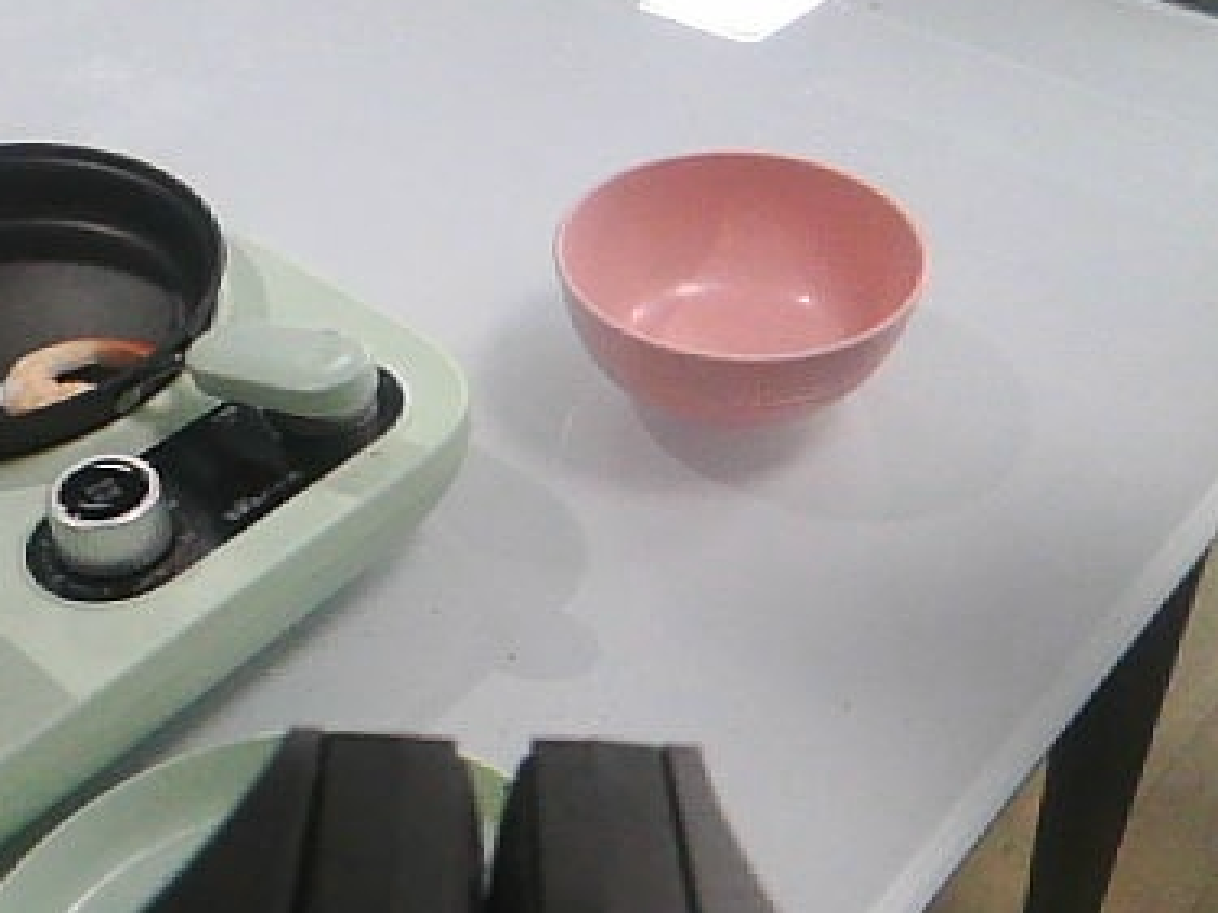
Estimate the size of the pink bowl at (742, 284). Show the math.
True size ≈ 12.7 cm
Opposite edges: (566, 289), (920, 289)
Apparent size = 920 − 566 = 354 px
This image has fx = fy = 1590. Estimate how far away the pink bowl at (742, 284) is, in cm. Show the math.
Distance = focal length × true size ÷ apparent size = 1590 × 12.7 ÷ 354 = 57.0 cm
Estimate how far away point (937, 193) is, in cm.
71.2
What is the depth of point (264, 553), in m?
0.47
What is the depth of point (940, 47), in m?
0.81
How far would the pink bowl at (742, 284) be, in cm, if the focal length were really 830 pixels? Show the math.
Distance = focal length × true size ÷ apparent size = 830 × 12.7 ÷ 354 = 29.8 cm
